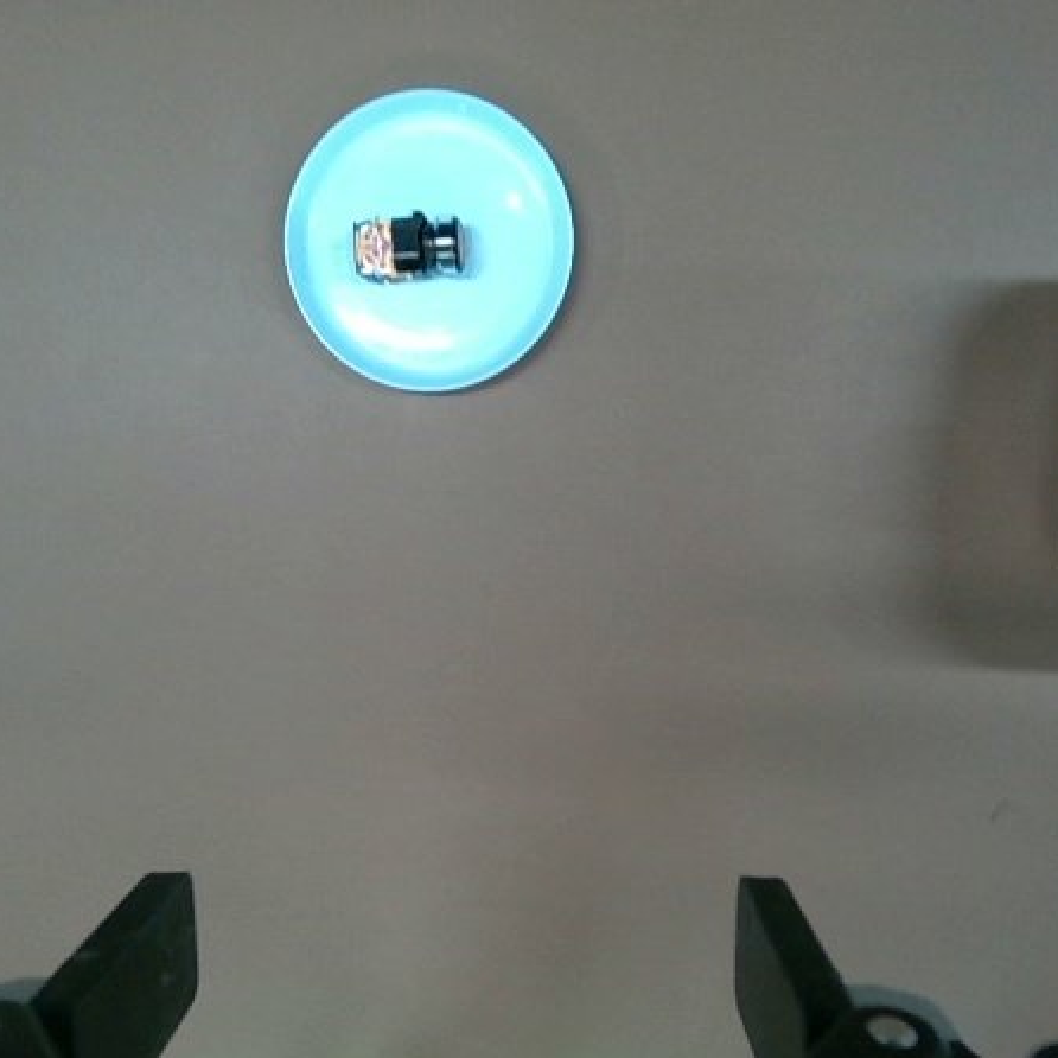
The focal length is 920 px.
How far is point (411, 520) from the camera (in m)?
0.628
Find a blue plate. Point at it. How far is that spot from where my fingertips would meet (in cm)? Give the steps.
Where the fingertips would meet: at (466, 927), depth ≈ 16.4 cm
Blue plate: at (435, 153), depth ≈ 58.6 cm
Forward = object depth - fingertip depth = 58.6 - 16.4 = 42.2 cm
Right of the fingertips ≈ -4.7 cm
Down from the fingertips ≈ -33.5 cm
Total distance = √(forward² + right² + down²) = √(42.2² + (-4.7)² + (-33.5)²) = 54.1 cm
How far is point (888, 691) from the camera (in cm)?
63.3
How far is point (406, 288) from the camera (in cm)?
60.0
